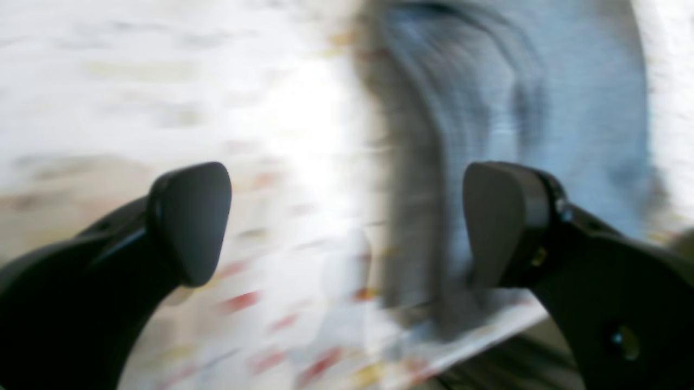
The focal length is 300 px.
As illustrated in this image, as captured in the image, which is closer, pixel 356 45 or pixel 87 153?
pixel 87 153

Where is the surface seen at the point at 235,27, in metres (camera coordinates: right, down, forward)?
(-0.065, -0.095, 0.163)

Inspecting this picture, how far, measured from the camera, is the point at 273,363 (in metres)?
0.160

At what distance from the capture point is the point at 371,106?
190mm

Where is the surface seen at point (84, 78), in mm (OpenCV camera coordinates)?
(-128, -57, 138)

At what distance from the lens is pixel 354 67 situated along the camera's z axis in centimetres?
18.6

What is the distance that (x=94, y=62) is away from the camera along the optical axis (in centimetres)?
14.0

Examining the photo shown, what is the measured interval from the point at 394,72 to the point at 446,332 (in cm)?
17.7

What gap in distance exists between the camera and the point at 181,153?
5.93 inches

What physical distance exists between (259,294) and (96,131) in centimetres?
11.3

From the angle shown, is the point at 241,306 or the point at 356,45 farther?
the point at 356,45

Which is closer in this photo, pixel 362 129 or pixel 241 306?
pixel 241 306

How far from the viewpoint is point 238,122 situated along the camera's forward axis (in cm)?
16.1

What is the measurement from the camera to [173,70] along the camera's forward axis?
151 millimetres

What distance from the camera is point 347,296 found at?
7.03 inches

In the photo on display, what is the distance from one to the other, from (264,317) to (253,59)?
5.66 inches

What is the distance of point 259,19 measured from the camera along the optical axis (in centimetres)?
16.7

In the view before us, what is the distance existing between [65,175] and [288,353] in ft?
0.458

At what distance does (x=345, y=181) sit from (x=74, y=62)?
145 millimetres

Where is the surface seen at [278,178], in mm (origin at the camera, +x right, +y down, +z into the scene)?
(-42, -11, 168)

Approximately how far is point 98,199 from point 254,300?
8.9cm
